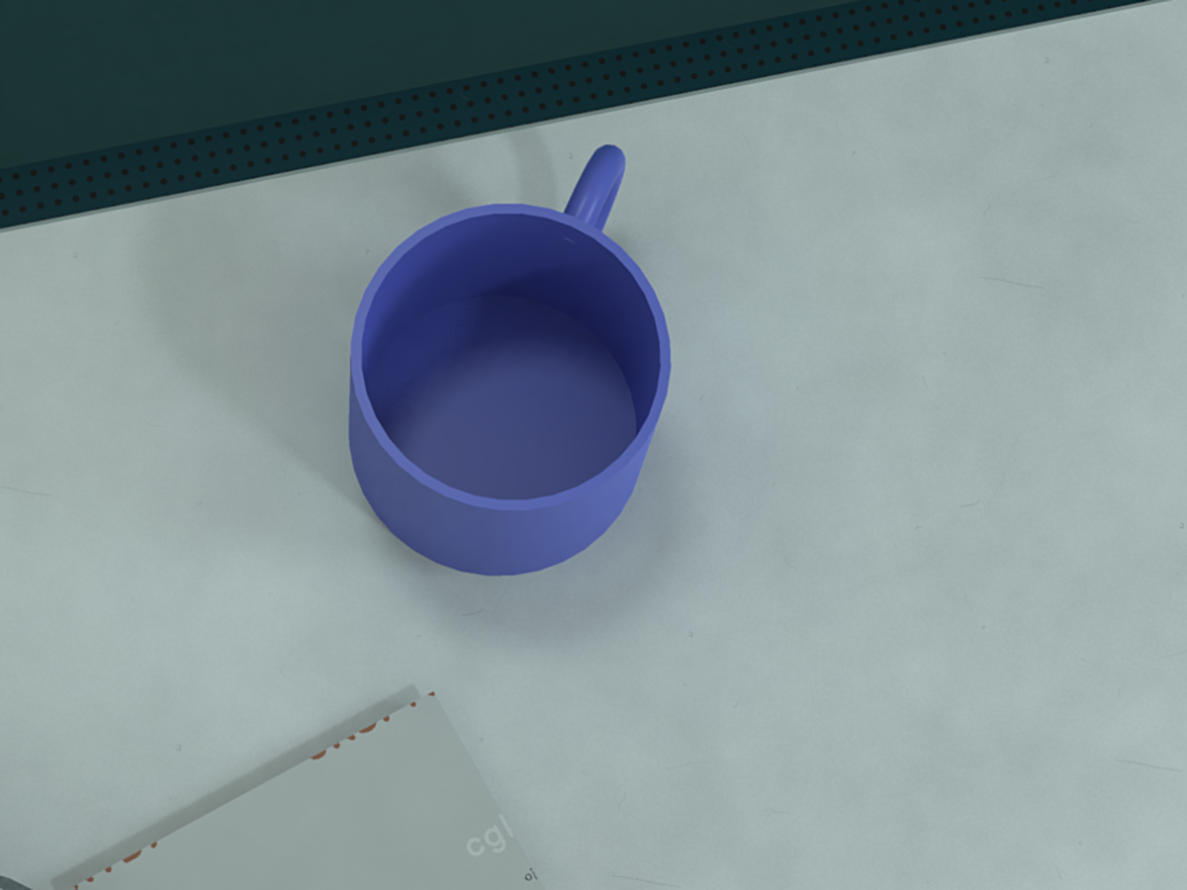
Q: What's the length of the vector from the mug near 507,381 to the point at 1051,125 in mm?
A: 196 mm
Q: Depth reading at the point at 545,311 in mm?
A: 1046 mm
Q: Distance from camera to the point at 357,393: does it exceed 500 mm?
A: yep
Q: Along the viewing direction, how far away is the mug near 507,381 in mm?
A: 1039 mm
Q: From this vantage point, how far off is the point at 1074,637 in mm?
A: 1035 mm
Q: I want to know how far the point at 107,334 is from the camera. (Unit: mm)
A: 1037 mm
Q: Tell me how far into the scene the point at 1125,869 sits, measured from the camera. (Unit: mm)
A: 1017 mm
